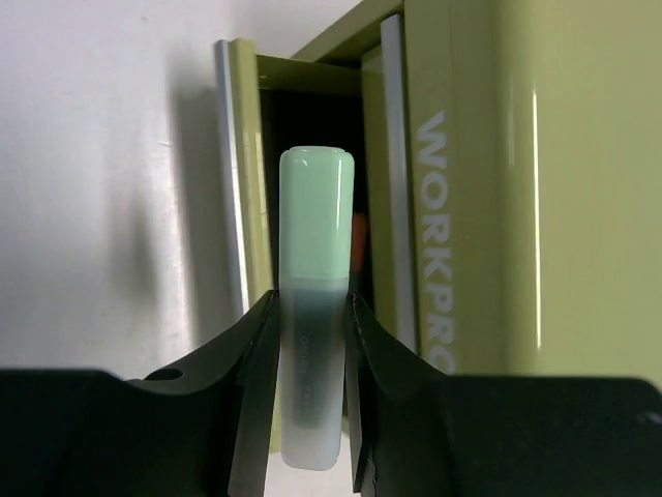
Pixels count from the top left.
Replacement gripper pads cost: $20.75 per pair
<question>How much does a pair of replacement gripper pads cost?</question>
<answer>$20.75 per pair</answer>
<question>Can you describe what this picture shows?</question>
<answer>A black gripper holds a pale green and whitish marker-like object above an open compartment of a yellow-green WORKPRO box.</answer>
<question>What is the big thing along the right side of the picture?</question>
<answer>It is a glossy yellow-green case or toolbox with white lettering on it.</answer>
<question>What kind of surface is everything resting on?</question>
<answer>A plain whitish surface</answer>
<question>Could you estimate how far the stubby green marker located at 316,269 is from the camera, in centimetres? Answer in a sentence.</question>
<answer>In this image, the depth of the stubby green marker located at 316,269 is roughly 13.3 cm.</answer>
